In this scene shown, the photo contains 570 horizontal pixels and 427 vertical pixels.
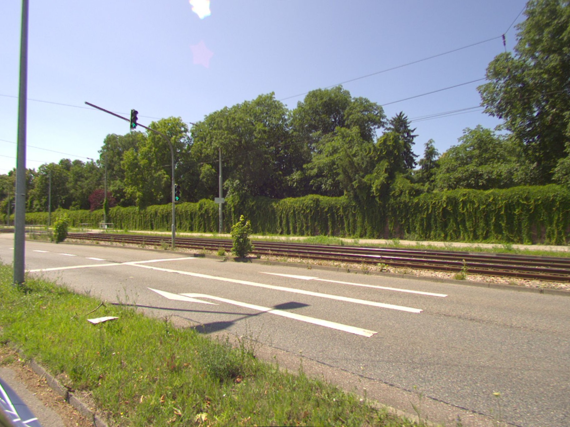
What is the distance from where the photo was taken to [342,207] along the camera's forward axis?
82.3 ft

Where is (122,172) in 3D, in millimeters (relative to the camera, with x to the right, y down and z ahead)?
(-25993, -6350, 56515)

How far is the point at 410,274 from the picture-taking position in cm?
933

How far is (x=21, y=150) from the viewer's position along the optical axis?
681cm

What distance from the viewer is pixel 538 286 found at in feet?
24.6

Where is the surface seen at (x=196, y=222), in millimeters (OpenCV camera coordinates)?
(-9137, 882, 36591)

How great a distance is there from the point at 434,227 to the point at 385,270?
12635 millimetres

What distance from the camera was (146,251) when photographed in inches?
703

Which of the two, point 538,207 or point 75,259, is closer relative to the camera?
point 75,259

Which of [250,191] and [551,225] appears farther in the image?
[250,191]

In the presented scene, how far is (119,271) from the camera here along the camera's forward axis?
1075 centimetres

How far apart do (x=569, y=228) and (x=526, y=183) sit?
454 centimetres

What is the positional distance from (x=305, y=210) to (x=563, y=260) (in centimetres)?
1693

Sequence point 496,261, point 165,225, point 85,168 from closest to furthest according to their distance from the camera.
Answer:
point 496,261
point 165,225
point 85,168

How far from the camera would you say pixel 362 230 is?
24204 millimetres

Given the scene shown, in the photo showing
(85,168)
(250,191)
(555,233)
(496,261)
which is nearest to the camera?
(496,261)

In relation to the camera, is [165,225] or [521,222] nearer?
[521,222]

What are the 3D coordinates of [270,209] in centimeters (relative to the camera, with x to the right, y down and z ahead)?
(-119, -34, 2974)

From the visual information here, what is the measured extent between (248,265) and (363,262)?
13.1 feet

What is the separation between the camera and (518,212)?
1851 cm

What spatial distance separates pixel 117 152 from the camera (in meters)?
57.1

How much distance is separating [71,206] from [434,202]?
259 feet

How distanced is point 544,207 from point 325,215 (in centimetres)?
1305
